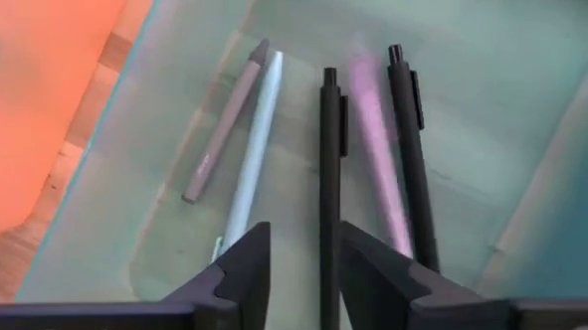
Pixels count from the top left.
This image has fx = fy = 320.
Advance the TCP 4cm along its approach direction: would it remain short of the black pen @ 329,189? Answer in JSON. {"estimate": true}
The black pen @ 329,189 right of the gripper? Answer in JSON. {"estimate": true}
